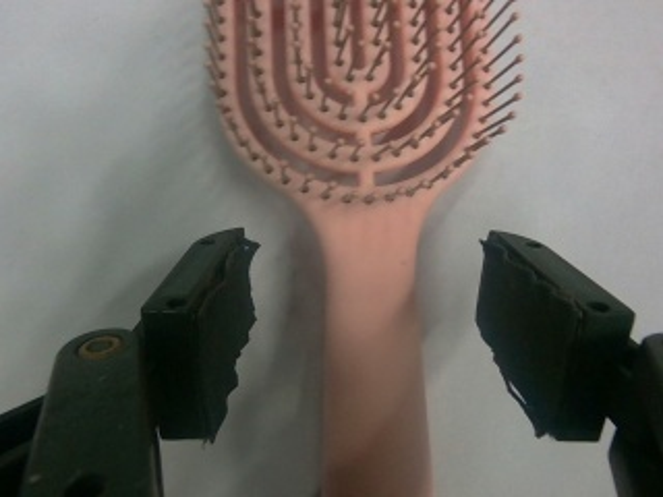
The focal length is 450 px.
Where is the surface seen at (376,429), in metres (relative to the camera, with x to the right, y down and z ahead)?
(0.009, 0.035, 0.086)

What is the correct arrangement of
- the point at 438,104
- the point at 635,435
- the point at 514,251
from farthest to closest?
the point at 438,104
the point at 514,251
the point at 635,435

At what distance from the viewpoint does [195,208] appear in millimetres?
120

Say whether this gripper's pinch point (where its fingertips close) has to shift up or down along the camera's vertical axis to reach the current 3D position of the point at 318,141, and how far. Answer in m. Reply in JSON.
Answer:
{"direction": "up", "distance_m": 0.033}

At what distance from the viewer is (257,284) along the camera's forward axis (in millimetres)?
121

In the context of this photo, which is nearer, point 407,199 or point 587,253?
point 407,199

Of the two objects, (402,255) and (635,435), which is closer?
(635,435)

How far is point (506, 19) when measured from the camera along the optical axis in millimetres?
125

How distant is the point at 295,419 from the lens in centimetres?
12.2

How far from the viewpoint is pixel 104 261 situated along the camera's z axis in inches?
4.66

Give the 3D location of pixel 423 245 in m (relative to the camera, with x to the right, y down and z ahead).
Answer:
(0.025, -0.001, 0.124)

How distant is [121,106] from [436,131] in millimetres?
82

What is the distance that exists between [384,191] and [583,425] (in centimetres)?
6.0

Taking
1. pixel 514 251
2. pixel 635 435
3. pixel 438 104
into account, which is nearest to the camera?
pixel 635 435

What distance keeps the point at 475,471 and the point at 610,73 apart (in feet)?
0.39

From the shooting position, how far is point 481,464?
125 millimetres

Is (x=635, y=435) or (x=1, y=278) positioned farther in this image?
(x=1, y=278)

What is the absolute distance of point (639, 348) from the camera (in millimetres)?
66

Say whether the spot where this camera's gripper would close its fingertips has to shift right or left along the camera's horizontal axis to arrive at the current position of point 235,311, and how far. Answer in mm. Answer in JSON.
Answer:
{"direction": "left", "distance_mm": 26}

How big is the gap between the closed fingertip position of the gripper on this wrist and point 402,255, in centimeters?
1.4

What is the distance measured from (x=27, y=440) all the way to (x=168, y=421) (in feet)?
0.06

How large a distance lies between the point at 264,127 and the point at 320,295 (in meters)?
0.05

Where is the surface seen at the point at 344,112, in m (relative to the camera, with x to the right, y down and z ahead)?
(0.003, -0.032, 0.106)

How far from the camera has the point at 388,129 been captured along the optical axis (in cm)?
10.7

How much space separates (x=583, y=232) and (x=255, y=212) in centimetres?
9.1

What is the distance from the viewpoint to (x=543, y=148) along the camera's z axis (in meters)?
0.12

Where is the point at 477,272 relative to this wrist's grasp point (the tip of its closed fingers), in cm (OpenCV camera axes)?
(3.3, -0.1, 1.1)
